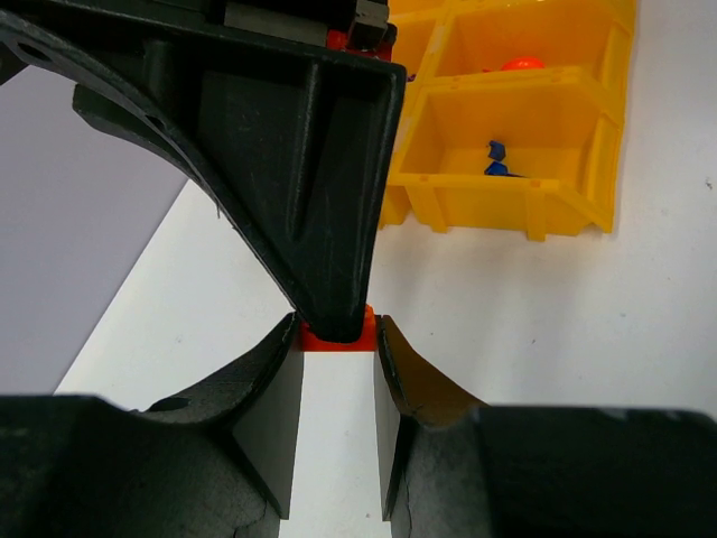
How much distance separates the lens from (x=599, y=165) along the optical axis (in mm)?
354

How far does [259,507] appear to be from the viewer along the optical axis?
79 millimetres

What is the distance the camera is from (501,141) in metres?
0.444

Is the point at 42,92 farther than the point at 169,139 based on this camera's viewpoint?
Yes

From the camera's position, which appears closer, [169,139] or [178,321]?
[169,139]

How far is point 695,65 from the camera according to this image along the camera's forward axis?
41.8cm

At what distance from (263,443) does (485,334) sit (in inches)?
12.12

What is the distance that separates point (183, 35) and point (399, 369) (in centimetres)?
9.6

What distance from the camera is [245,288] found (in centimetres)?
48.6

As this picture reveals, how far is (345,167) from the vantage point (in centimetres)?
12.8

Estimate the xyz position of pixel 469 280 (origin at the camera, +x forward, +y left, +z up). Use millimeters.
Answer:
(393, -101, -8)

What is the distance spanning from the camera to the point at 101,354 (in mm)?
517

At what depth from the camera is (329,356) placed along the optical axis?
406 millimetres

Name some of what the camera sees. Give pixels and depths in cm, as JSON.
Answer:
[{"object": "tray", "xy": [504, 185], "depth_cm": 33.5}, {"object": "small orange brick", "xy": [337, 346], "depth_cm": 13.8}]

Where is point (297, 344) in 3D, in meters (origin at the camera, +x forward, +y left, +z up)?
(0.123, 0.017, -0.020)

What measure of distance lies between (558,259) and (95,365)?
0.513 metres

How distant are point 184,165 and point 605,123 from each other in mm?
362

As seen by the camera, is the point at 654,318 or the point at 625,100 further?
the point at 625,100
